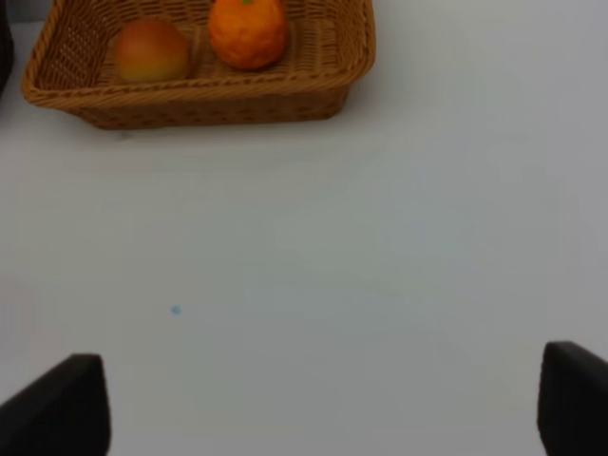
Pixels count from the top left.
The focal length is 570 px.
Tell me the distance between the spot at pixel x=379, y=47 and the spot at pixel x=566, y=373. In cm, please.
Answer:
Close to 50.4 cm.
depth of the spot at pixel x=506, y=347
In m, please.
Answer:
It's 0.384 m away.
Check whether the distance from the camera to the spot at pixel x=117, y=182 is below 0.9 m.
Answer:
yes
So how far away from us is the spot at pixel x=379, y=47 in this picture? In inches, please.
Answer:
22.3 in from the camera.
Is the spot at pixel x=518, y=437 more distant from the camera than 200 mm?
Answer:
yes
